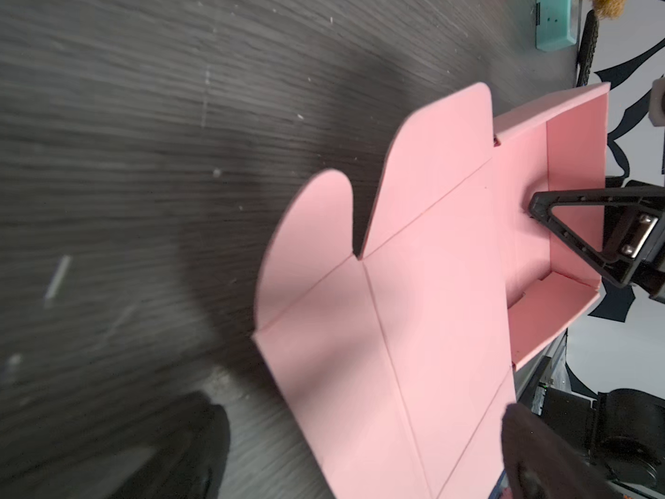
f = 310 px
[INFO] gripper lateral delta to the pink sheet @ column 394, row 336: 0.6 inches to the right
[INFO] the pink sheet @ column 394, row 336 along-axis offset from the fingertips: 1.3 inches
